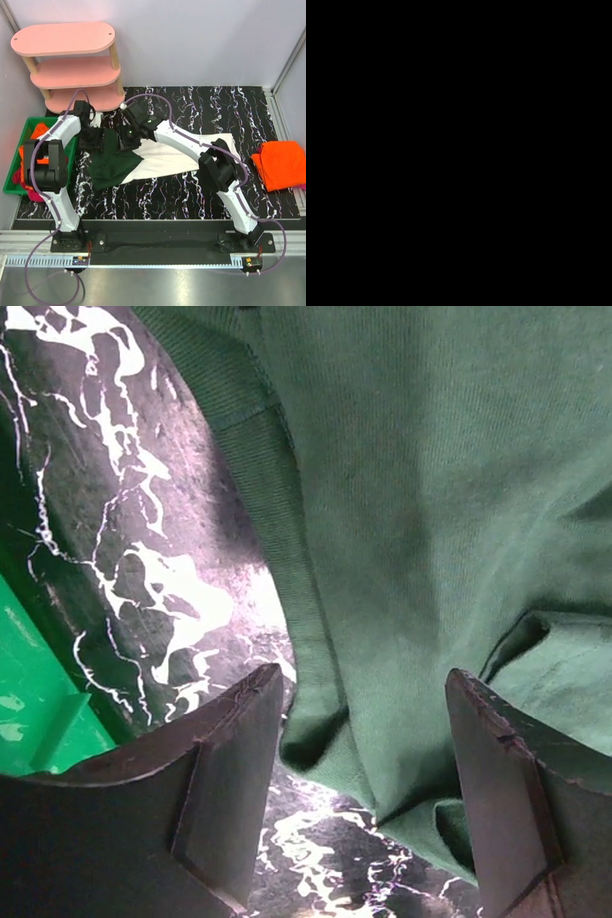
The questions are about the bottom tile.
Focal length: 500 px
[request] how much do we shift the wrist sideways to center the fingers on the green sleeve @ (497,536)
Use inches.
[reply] 1.4 in to the right, more or less.
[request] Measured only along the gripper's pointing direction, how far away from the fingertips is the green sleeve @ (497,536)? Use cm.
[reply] Approximately 2.3 cm.
